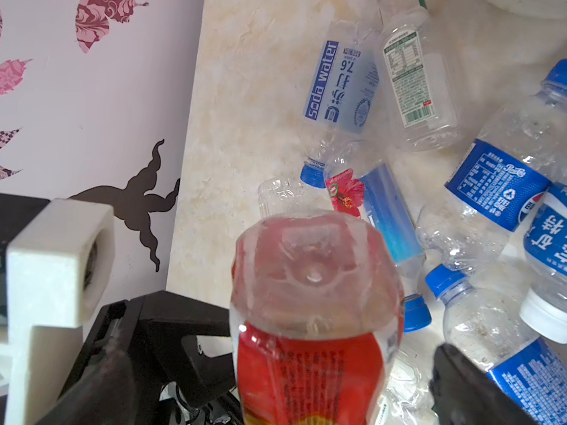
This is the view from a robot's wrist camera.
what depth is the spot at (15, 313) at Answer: Roughly 4.1 inches
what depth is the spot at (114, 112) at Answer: Roughly 23.3 inches
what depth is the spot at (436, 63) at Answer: Roughly 10.3 inches
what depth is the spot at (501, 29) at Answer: Roughly 10.9 inches
